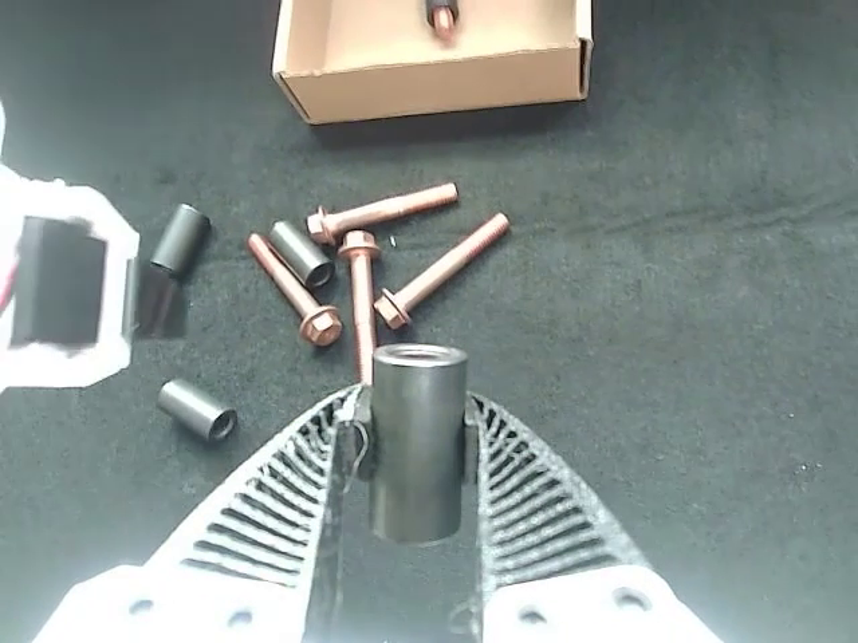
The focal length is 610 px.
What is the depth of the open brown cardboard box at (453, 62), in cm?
30.1
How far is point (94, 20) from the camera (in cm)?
44.3
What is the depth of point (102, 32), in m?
0.436
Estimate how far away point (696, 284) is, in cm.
27.1
